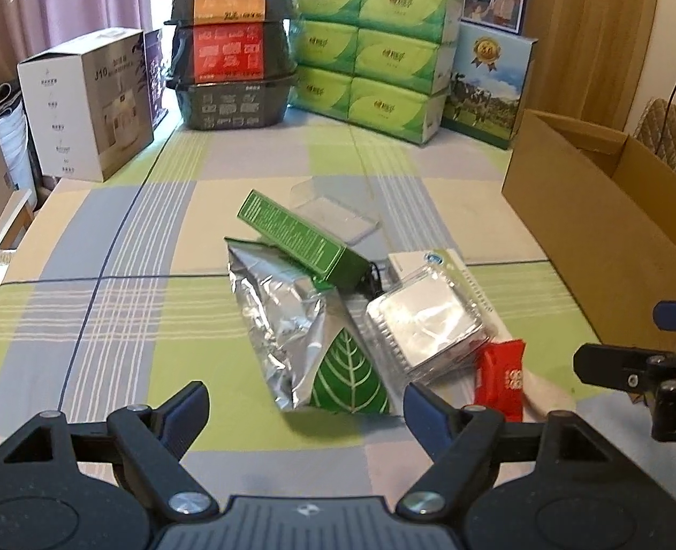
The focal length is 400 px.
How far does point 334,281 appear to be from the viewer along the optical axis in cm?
31.5

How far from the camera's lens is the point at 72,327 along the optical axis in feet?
0.936

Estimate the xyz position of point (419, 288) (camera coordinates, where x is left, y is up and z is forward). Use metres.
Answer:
(-0.058, -0.009, 0.283)

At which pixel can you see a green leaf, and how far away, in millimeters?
(299,336), 260 millimeters

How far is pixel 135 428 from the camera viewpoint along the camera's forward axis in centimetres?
8.1

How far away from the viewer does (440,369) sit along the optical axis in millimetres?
268

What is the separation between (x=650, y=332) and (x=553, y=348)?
95 mm

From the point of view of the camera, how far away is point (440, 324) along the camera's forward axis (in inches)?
10.47

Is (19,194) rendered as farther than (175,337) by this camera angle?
Yes

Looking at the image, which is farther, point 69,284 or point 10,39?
point 10,39

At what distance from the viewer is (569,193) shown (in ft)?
1.203

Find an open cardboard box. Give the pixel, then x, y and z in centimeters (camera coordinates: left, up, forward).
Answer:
(610,218), at (-25.4, 5.4, 30.7)

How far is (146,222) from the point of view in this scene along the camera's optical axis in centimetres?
39.8

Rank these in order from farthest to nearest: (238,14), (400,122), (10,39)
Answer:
(10,39) > (400,122) > (238,14)

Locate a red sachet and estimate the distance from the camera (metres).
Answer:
[500,374], 0.261 metres

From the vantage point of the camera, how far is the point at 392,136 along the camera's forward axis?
607 millimetres

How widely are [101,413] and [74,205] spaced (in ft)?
0.987

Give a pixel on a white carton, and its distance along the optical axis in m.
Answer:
(88, 101), 0.374 m

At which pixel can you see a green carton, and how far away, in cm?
(302, 240), 31.9 cm

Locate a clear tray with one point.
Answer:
(334,208)

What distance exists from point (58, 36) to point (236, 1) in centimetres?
113.3

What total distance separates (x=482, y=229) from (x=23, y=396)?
48.7 centimetres

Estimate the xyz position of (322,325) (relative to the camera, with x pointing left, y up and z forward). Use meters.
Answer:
(0.010, -0.033, 0.264)
